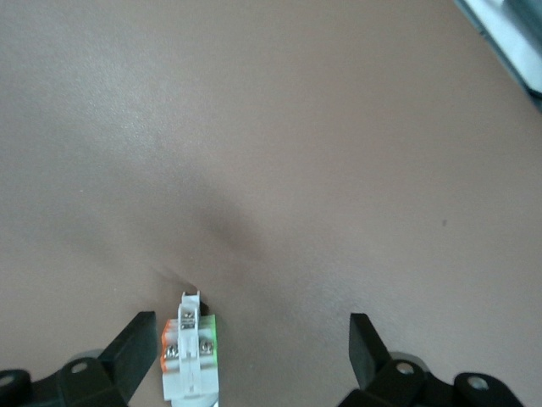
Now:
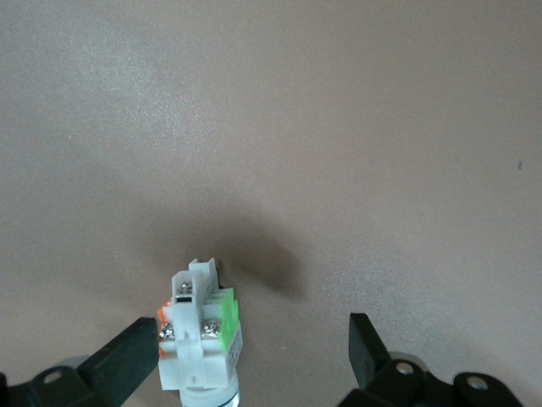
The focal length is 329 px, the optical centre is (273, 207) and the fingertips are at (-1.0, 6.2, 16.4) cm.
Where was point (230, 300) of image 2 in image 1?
[214, 324]
